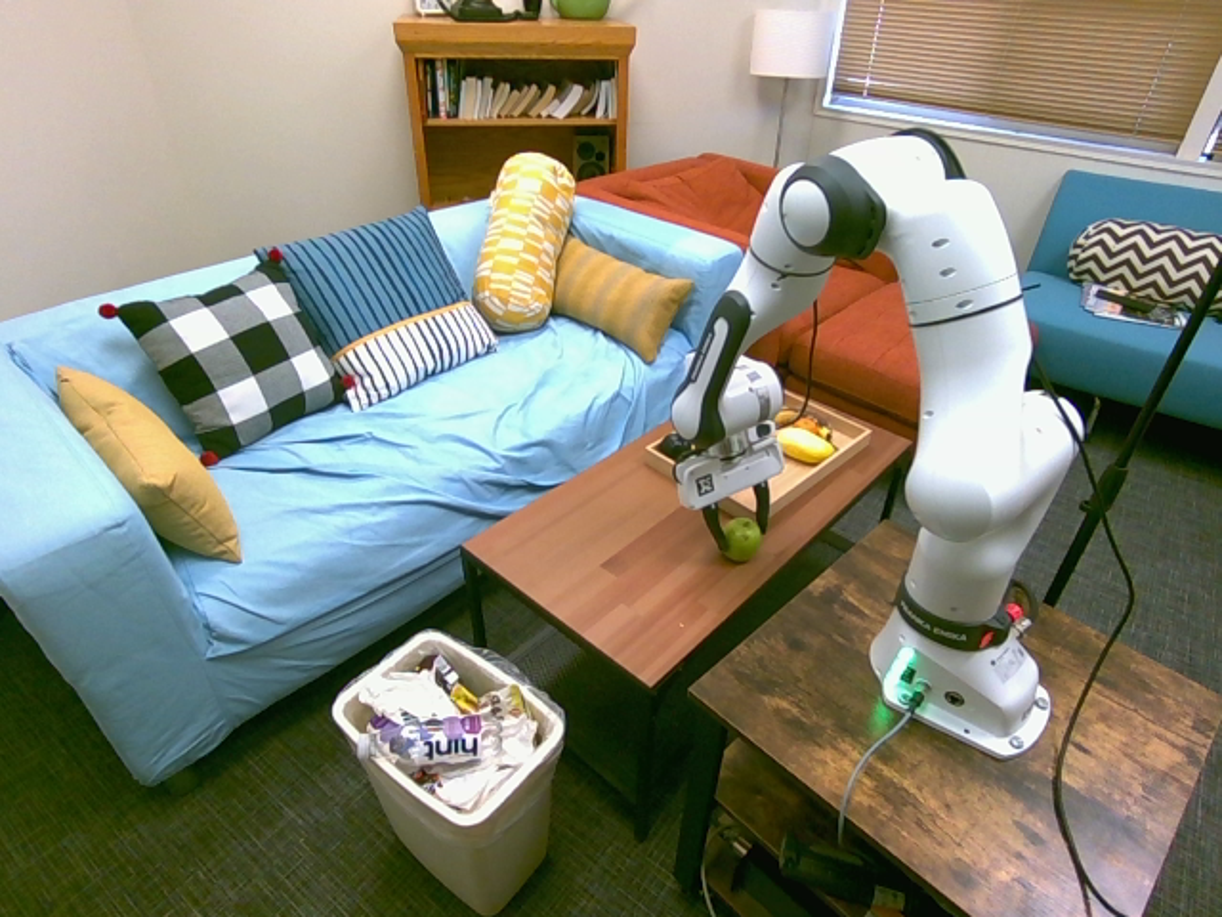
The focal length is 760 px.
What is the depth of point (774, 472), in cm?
130.5
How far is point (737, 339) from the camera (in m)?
1.00
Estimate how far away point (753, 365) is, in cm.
115.3
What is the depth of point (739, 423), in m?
1.12
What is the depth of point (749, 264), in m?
0.99
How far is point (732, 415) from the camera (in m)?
1.10
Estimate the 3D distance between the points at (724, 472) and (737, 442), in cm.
6.2
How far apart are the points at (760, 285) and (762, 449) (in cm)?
38.4
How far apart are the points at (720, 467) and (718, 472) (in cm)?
1.0
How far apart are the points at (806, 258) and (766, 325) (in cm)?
10.3
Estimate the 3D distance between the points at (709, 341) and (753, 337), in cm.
6.4
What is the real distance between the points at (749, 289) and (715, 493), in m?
0.39
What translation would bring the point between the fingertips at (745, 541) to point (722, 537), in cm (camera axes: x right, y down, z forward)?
-4.5, -1.0, -3.5
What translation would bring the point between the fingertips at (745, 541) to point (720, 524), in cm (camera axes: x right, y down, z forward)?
-4.9, -3.3, -4.1
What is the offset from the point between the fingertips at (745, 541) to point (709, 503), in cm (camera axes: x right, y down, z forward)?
-7.2, -7.0, -6.5
